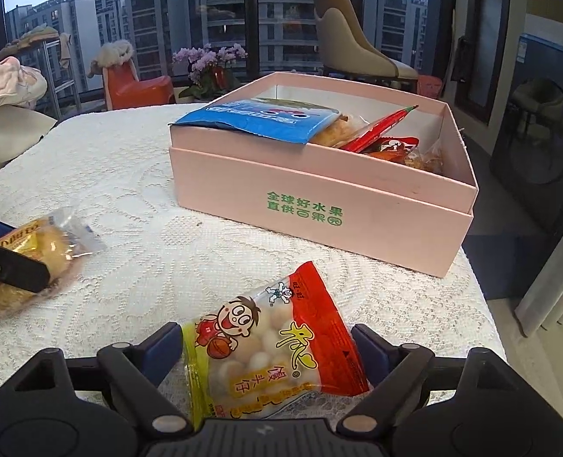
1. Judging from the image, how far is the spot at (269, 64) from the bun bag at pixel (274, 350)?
89.6 inches
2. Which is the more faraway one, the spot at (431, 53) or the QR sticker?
This photo doesn't show any QR sticker.
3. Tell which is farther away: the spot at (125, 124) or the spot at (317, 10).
the spot at (317, 10)
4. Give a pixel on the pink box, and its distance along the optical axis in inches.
(322, 202), 7.7 inches
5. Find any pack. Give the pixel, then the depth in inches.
(58, 247), 6.5 inches
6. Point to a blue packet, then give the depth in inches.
(261, 122), 7.8 inches
